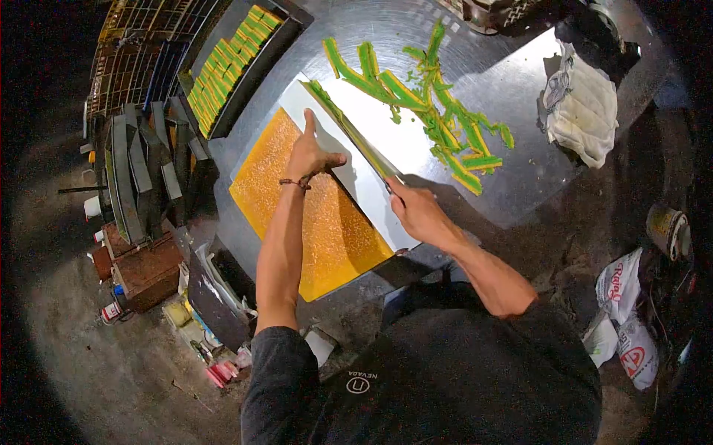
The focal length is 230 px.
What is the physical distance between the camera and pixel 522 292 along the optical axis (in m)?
0.266

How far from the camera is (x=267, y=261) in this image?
0.319 m

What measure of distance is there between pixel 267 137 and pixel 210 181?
1.257 feet

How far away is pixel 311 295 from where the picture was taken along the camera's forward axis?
0.622 meters

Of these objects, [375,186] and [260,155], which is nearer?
[375,186]

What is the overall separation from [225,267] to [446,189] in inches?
34.73

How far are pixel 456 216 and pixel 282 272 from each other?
34.0cm

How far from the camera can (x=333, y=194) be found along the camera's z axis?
495 mm

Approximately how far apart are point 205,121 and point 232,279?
65.0cm

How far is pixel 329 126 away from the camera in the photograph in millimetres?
426

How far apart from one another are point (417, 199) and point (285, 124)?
0.357m

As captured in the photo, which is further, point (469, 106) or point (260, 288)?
point (469, 106)

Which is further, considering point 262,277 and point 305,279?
point 305,279

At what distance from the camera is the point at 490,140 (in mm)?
359

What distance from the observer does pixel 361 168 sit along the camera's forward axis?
430 millimetres

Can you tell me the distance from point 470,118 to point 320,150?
0.284 meters

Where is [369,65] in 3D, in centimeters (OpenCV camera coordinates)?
(1.6, -32.1, 38.8)

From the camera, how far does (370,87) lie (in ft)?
1.332

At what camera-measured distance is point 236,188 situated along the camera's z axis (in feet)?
1.994

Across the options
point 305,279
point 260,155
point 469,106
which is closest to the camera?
point 469,106

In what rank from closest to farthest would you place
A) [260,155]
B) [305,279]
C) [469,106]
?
1. [469,106]
2. [260,155]
3. [305,279]

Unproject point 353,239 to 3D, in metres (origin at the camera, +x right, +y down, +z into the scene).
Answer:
(-0.017, 0.040, 0.507)

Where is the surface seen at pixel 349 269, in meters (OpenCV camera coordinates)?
(-0.029, 0.115, 0.539)
